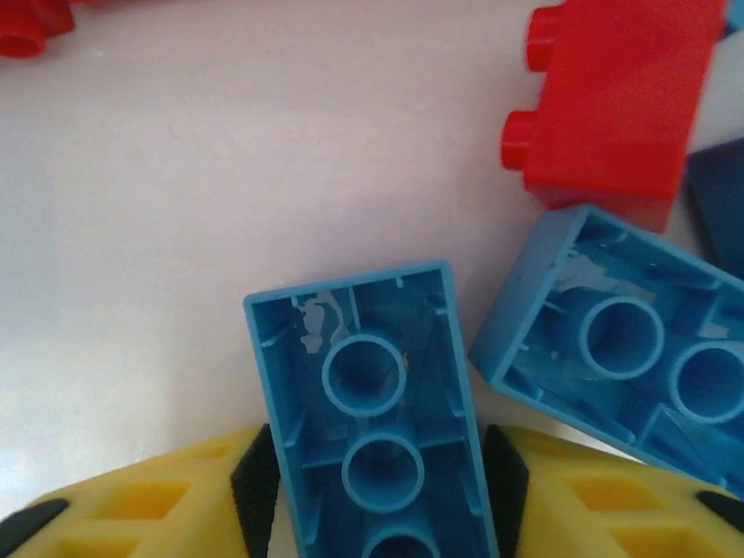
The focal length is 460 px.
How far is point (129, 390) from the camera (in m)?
0.095
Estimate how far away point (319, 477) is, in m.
0.082
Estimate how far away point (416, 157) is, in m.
0.092
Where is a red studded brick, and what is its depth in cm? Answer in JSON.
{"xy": [616, 99], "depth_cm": 6.3}
